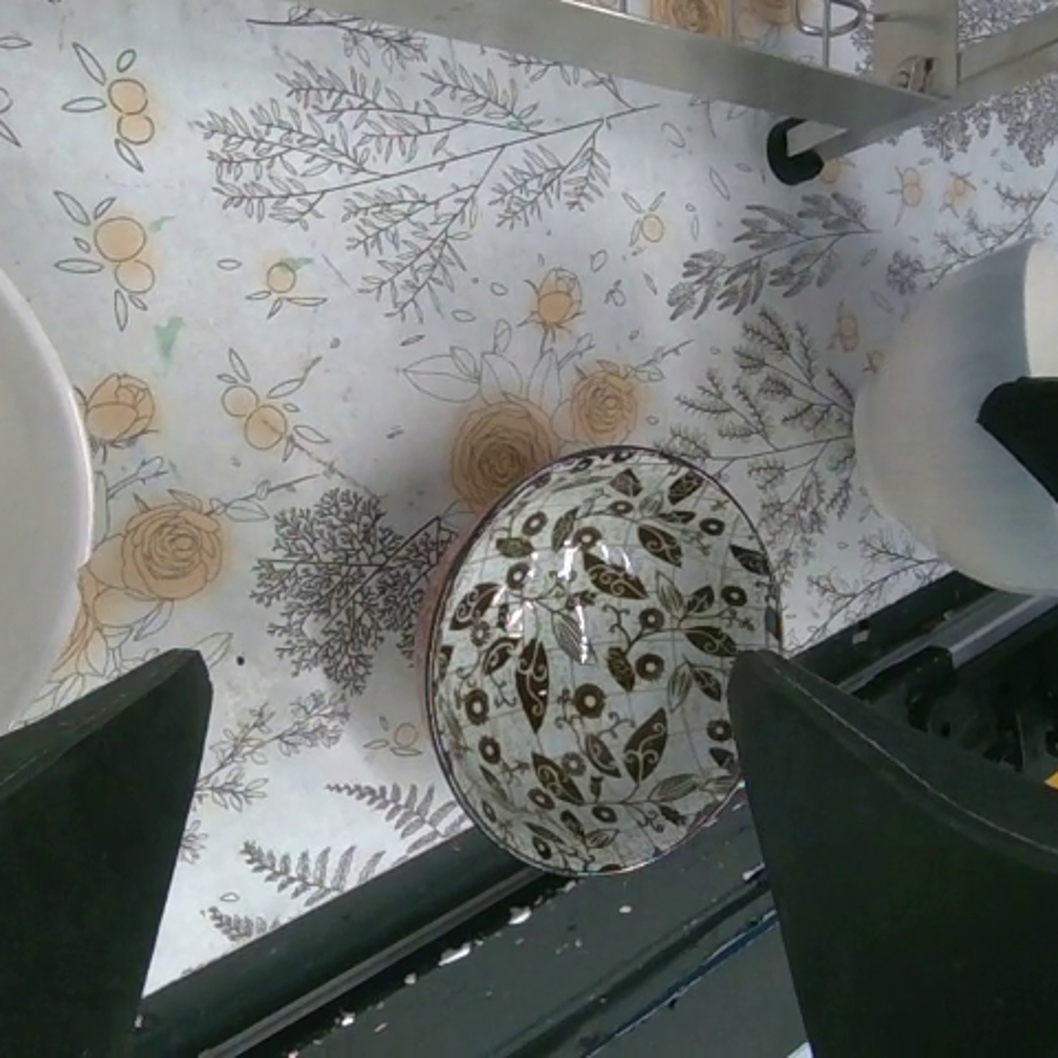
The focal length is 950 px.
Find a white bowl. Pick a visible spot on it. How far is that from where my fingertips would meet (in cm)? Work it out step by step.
Where the fingertips would meet: at (473, 659), depth ~ 14.9 cm
White bowl: at (992, 331), depth ~ 27.5 cm
Ahead = object depth - fingertip depth = 27.5 - 14.9 = 12.6 cm
Right of the fingertips ~ 15.0 cm
Down from the fingertips ~ -7.9 cm
Distance = sqrt(ahead**2 + right**2 + down**2) = sqrt(12.6**2 + 15.0**2 + (-7.9)**2) = 21.1 cm
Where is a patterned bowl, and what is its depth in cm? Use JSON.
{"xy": [609, 585], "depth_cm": 30.6}
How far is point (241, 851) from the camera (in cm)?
26.9
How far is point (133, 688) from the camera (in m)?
0.120
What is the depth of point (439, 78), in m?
0.282
